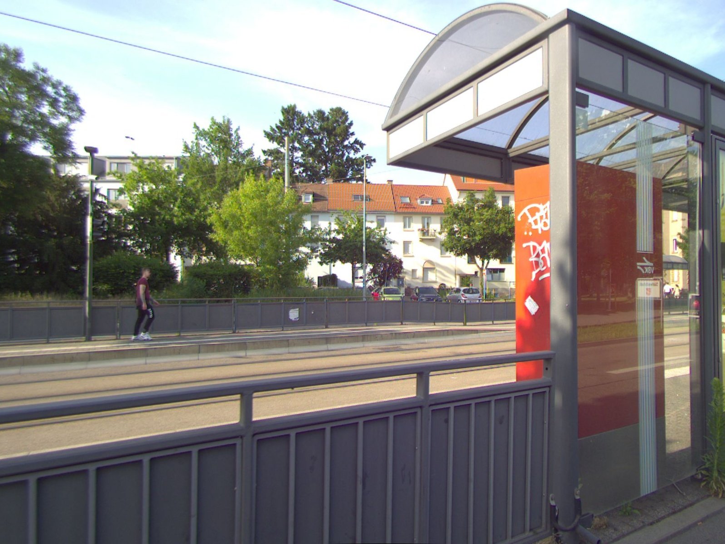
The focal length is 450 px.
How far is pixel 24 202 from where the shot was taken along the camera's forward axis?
69.1ft

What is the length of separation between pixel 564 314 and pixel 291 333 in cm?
950

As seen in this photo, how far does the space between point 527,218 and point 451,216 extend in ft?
144

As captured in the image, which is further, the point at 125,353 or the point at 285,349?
the point at 285,349

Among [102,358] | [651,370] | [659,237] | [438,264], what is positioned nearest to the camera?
[659,237]

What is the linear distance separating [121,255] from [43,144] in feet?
18.2

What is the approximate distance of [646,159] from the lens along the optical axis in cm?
258

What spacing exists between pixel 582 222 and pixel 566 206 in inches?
16.0

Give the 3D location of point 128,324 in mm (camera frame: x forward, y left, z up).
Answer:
(11815, 5974, -1308)

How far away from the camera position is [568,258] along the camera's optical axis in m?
2.33

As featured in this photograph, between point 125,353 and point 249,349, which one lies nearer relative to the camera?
point 125,353

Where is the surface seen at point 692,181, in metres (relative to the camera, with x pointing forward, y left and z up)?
(2.86, -2.20, 0.58)

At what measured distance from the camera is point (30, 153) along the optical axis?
63.6 feet

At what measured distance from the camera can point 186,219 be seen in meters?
28.5

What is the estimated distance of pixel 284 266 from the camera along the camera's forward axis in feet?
80.6

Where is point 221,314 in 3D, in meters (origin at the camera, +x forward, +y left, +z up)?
(12.93, 3.98, -1.16)

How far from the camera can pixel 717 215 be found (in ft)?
9.58

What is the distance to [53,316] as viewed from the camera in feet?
36.5

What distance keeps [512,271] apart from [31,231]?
27126mm

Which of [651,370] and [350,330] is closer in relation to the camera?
[651,370]

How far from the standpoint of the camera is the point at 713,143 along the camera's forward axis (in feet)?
9.37

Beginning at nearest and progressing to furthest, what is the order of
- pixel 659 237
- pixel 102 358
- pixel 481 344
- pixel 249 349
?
1. pixel 659 237
2. pixel 102 358
3. pixel 249 349
4. pixel 481 344

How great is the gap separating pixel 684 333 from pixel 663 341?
0.21 meters
